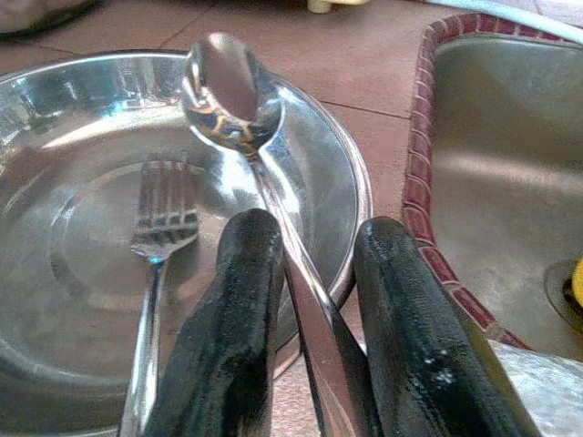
(1) More than 7.4 cm between the camera and point 157,156? True or false?
Solution: true
(2) Compute the depth of point 389,66 in camera coordinates. Use centimetres. Answer in a sentence.
Solution: From the lens, point 389,66 is about 26.5 cm away.
(3) Can you tell me whether point 485,238 or point 168,145 is closer to the camera? Answer in a sentence.
Solution: Of the two, point 485,238 and point 168,145, the one nearest the camera is point 168,145.
(4) Compared with point 266,293, is point 539,228 farther from the camera? True or false?
Solution: true
(5) distance from point 157,156 to point 511,143 (centimetres)? Answer in a sentence.
Solution: The straight-line distance between point 157,156 and point 511,143 is 36.8 cm.
